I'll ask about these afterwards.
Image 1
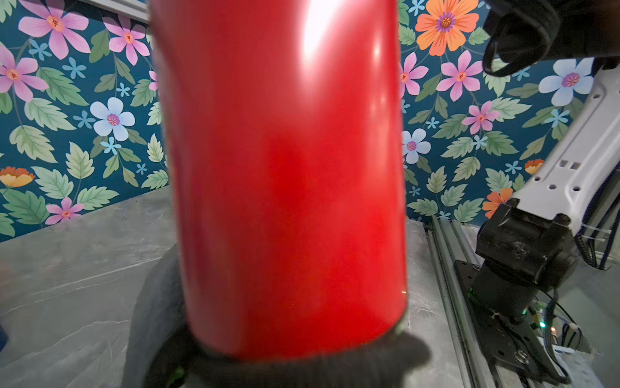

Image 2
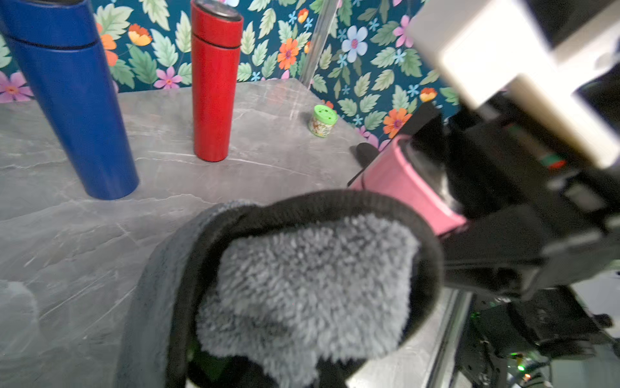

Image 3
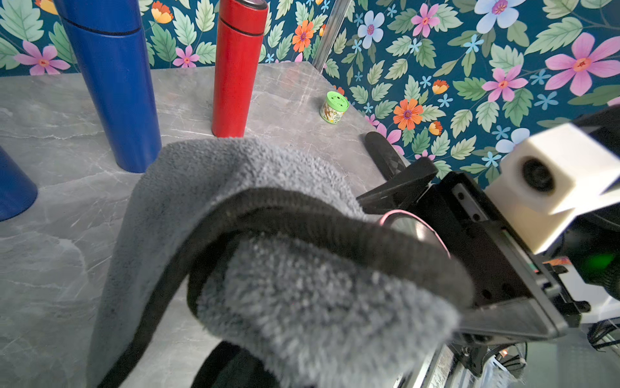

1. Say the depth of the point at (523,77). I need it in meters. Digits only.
0.48
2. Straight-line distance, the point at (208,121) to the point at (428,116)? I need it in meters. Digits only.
0.60
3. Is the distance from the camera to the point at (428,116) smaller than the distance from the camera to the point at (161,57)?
Nope
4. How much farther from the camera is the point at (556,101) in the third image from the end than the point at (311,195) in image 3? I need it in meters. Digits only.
0.40
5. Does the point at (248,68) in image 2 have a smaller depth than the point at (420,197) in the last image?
Nope
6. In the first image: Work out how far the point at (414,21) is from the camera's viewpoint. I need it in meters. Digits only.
0.51
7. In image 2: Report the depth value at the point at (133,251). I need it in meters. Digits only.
0.28
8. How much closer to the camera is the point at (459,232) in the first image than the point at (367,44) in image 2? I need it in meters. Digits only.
0.11
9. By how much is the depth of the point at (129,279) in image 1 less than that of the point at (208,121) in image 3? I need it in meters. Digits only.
0.13
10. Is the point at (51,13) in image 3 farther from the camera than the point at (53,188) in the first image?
Nope
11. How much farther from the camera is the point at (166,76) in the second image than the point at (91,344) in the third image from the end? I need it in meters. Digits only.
0.27
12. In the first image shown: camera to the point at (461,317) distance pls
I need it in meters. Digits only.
0.33
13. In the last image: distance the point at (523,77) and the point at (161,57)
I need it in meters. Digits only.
0.82
